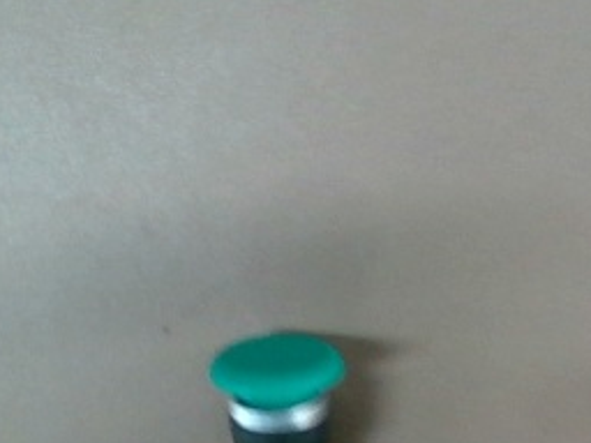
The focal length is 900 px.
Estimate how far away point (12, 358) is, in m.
0.30
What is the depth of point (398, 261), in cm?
26.6
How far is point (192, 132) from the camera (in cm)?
26.6
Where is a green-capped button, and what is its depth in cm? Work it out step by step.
Pixel: (275, 370)
Edges: (216, 382), (343, 359)
Apparent span = √((343 - 216)² + (382 - 359)²) = 129 px
Real span ≈ 3.7 cm
Depth = focal length × real span / apparent span = 900 × 3.7 / 129 = 25.8 cm
